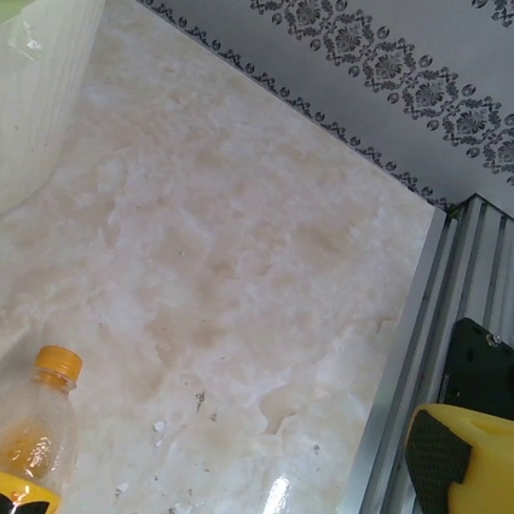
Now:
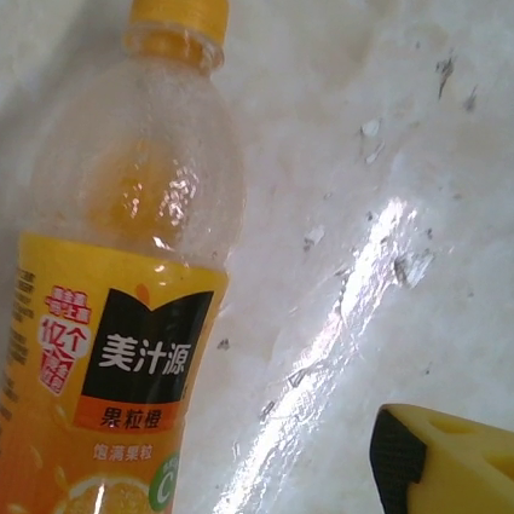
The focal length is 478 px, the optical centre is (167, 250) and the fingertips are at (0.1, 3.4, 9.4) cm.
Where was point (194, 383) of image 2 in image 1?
out of view
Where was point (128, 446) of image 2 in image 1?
out of view
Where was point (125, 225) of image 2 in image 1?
[12, 462]
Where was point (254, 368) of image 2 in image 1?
out of view
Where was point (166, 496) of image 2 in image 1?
out of view
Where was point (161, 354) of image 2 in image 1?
out of view
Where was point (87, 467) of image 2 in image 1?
out of view
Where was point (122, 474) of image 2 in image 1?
out of view
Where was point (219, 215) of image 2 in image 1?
[59, 463]
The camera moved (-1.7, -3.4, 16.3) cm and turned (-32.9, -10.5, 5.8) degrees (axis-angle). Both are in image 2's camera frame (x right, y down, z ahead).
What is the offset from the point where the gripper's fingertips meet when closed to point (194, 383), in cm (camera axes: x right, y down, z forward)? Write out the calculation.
In image 1: out of view, so can't triangulate
Estimated depth ≈ 17.8 cm
Right of the camera = (x - centre x) × depth / focal length = (194 - 167) × 17.8 / 478 = 1.0 cm
Down from the camera = (y - centre y) × depth / focal length = (383 - 250) × 17.8 / 478 = 5.0 cm
From the fingertips = (right, down, depth) - fingertips = (1.0, 5.0, 17.8) - (0.1, 3.4, 9.4) = (0.9, 1.6, 8.4) cm
If I closed now, would that point be between the fingertips? no
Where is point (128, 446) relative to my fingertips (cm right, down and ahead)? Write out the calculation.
In image 1: out of view, so can't triangulate
Estimated depth ≈ 11.8 cm
Right of the camera = (x - centre x) × depth / focal length = (128 - 167) × 11.8 / 478 = -1.0 cm
Down from the camera = (y - centre y) × depth / focal length = (446 - 250) × 11.8 / 478 = 4.8 cm
From the fingertips = (right, down, depth) - fingertips = (-1.0, 4.8, 11.8) - (0.1, 3.4, 9.4) = (-1.1, 1.4, 2.4) cm
If I closed now, would that point be between the fingertips? no
